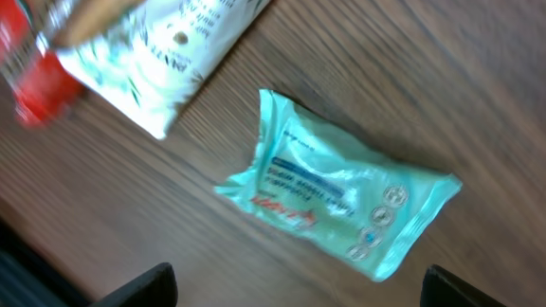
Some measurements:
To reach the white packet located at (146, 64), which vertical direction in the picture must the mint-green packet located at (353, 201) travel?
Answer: Up.
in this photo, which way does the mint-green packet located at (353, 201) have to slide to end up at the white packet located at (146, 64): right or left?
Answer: Left.
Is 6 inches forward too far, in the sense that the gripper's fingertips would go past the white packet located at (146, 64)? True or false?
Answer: True.
